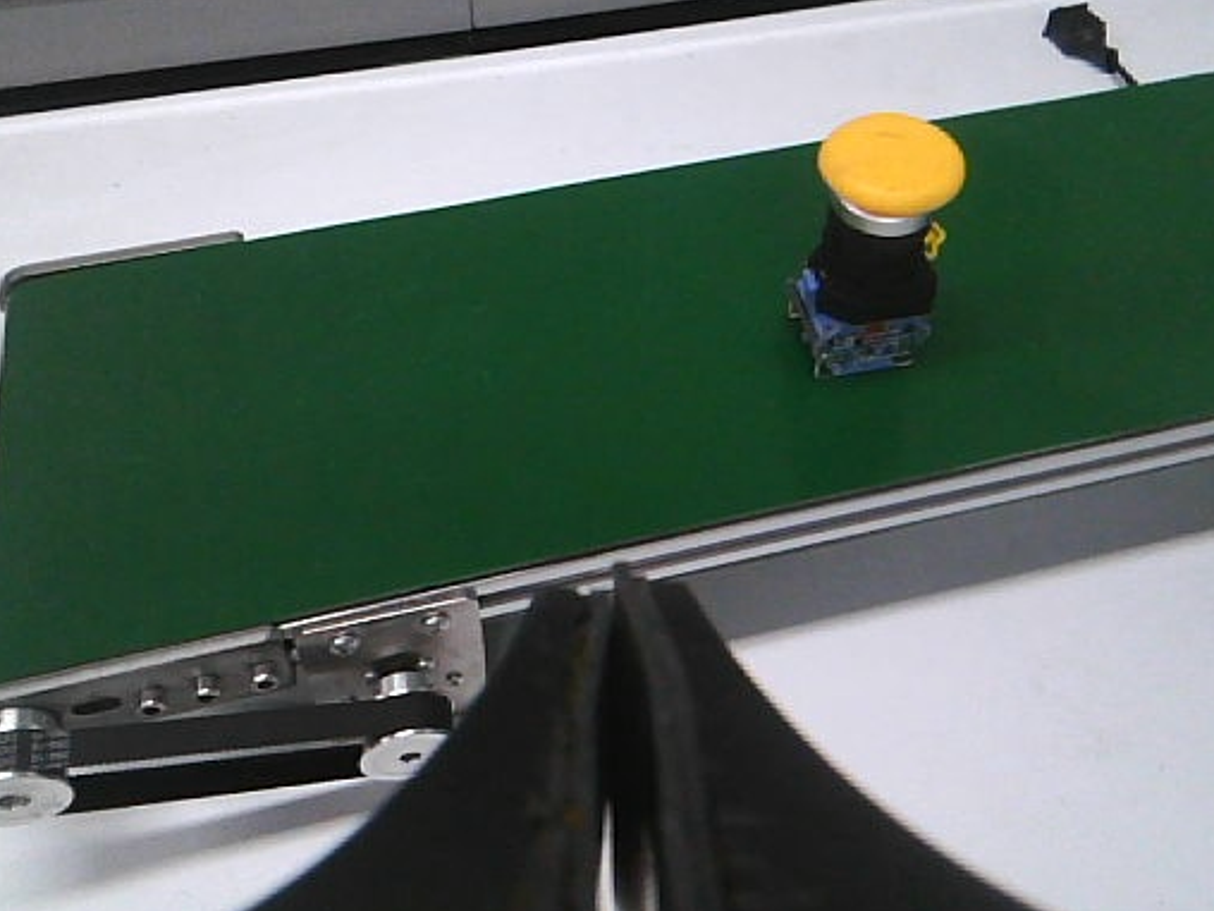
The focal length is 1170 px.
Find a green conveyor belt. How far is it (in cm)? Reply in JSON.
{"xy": [276, 429], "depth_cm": 35.2}
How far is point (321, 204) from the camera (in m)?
0.514
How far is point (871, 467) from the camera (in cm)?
34.3
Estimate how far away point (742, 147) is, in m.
0.542
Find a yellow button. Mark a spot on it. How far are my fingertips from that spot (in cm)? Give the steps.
Where the fingertips would meet: at (599, 734), depth ~ 11.6 cm
Yellow button: at (885, 161), depth ~ 32.3 cm
Ahead = object depth - fingertip depth = 32.3 - 11.6 = 20.7 cm
Right of the fingertips ~ 7.7 cm
Down from the fingertips ~ -9.8 cm
Total distance = sqrt(ahead**2 + right**2 + down**2) = sqrt(20.7**2 + 7.7**2 + (-9.8)**2) = 24.2 cm
